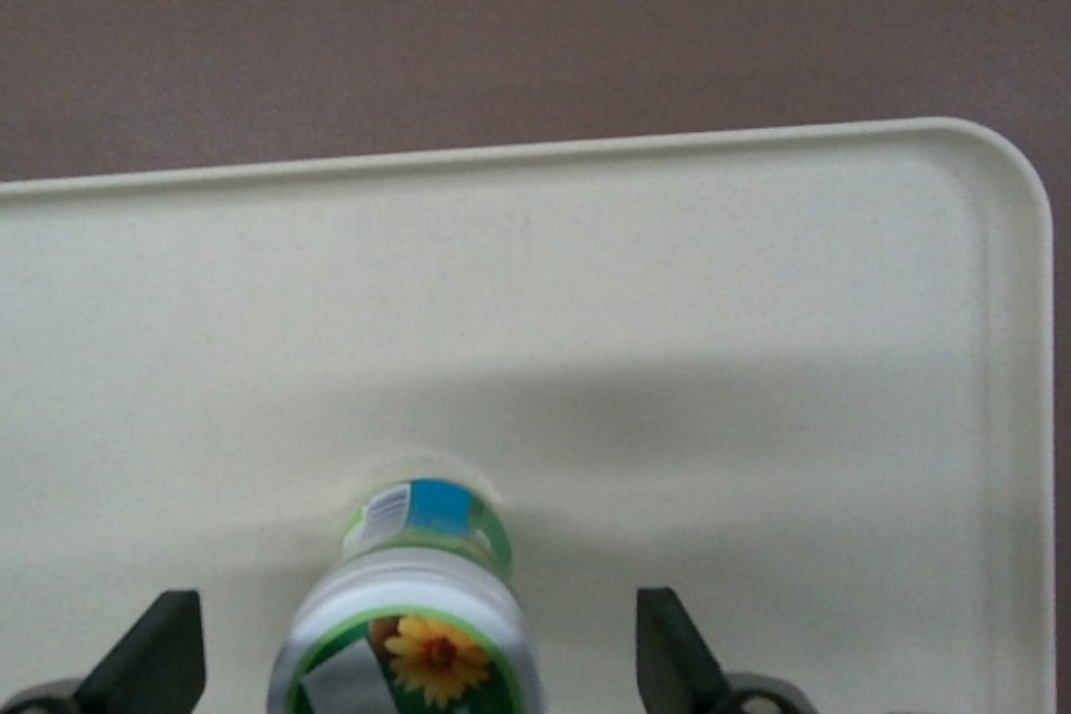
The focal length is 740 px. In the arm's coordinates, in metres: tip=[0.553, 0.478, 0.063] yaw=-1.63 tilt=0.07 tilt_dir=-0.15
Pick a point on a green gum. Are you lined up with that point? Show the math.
Green gum: pixel (409, 674)
Going straight down, the gripper lands at: (423, 594)
Error right in the picture: about -0.002 m
Error up in the picture: about -0.010 m
Picture right, in the arm's axes = (cos(yaw), sin(yaw)) = (cos(-1.63), sin(-1.63)) = (-0.059, -0.998)
Picture up, in the arm's axes = (-sin(yaw), cos(yaw)) = (0.998, -0.059)
Move = error right * picture right + error up * picture up = -0.002 * (-0.059, -0.998) + (-0.010) * (0.998, -0.059) = (-0.010, 0.003) m
Goal = tip + move = (0.553, 0.478) + (-0.010, 0.003) = (0.543, 0.481) m
Length of the move = sqrt((-0.010)^2 + 0.003^2) = 0.010 m
Lined up (within 0.02 m)? 0.010 < 0.02, so yes
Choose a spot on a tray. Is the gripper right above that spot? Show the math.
Tray: pixel (924, 455)
Going straight down, the gripper lands at: (423, 594)
Error right in the picture: about 0.150 m
Error up in the picture: about 0.011 m
Picture right, in the arm's axes = (cos(yaw), sin(yaw)) = (cos(-1.63), sin(-1.63)) = (-0.059, -0.998)
Picture up, in the arm's axes = (-sin(yaw), cos(yaw)) = (0.998, -0.059)
Move = error right * picture right + error up * picture up = 0.150 * (-0.059, -0.998) + 0.011 * (0.998, -0.059) = (0.002, -0.150) m
Goal = tip + move = (0.553, 0.478) + (0.002, -0.150) = (0.555, 0.328) m
Length of the move = sqrt(0.002^2 + (-0.150)^2) = 0.150 m
Lined up (within 0.02 m)? 0.150 >= 0.02, so no
